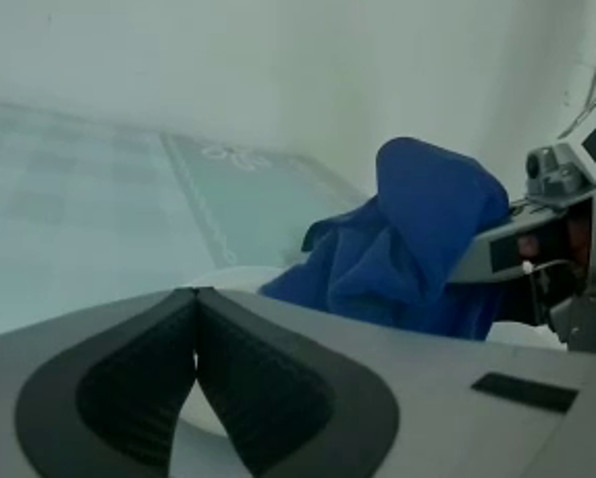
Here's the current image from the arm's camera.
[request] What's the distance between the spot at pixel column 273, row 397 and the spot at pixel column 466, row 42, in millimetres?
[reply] About 1029 millimetres.
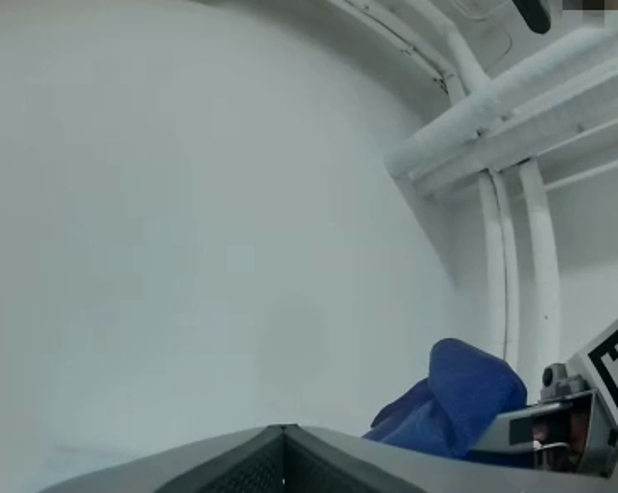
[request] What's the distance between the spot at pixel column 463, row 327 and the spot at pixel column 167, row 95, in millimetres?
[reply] About 1667 millimetres.
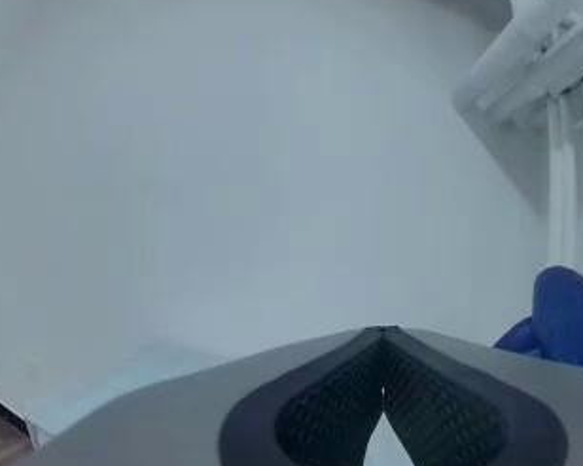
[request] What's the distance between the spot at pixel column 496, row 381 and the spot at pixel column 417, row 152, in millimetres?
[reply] About 1185 millimetres.
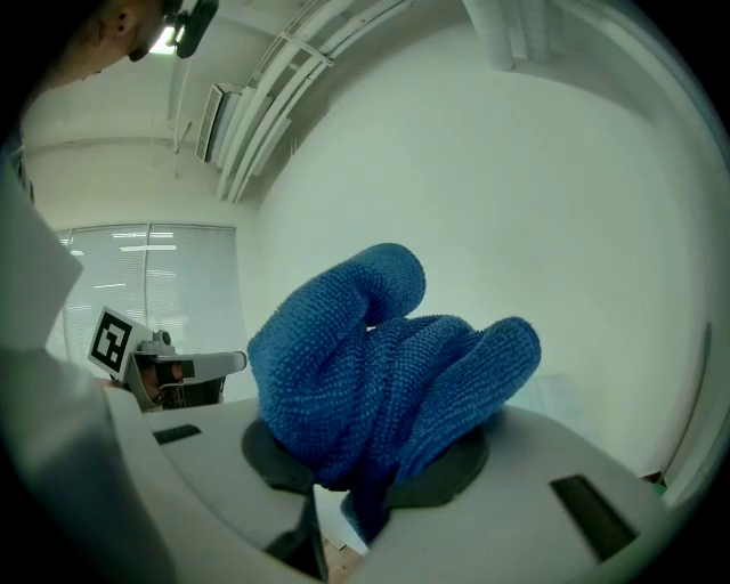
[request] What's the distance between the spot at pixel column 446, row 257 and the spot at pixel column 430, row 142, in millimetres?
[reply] About 505 millimetres.
